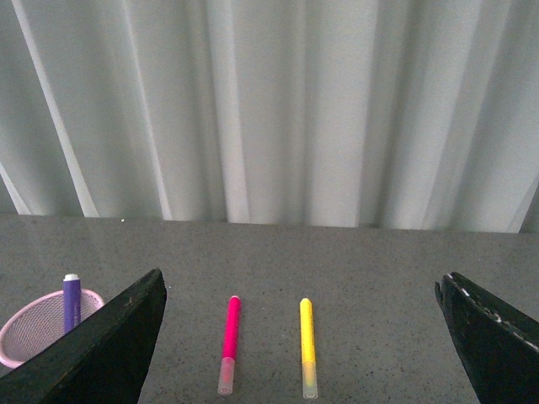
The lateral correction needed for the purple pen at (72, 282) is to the left.
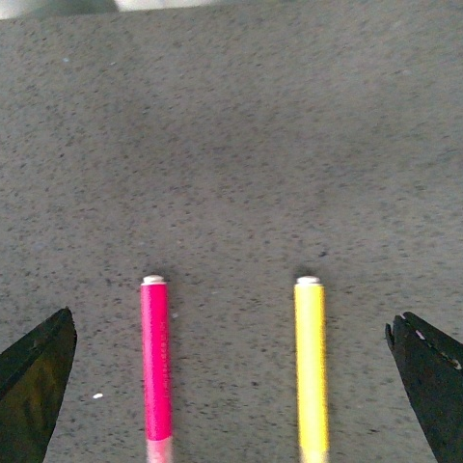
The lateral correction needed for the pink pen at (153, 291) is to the left.
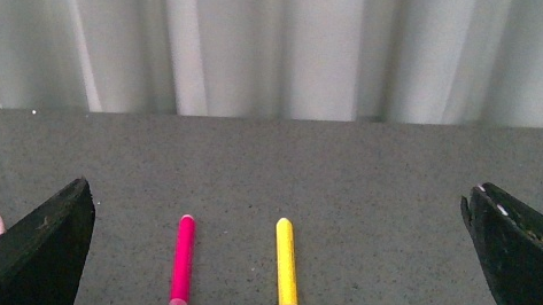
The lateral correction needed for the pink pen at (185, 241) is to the left.
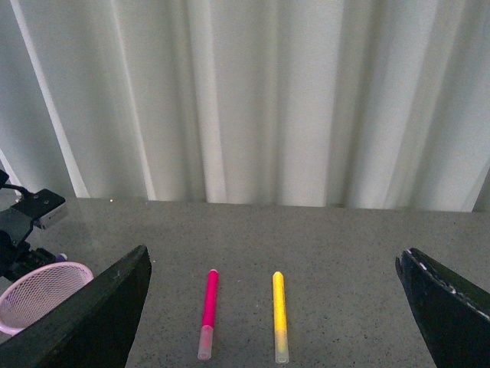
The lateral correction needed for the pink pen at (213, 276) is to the left.
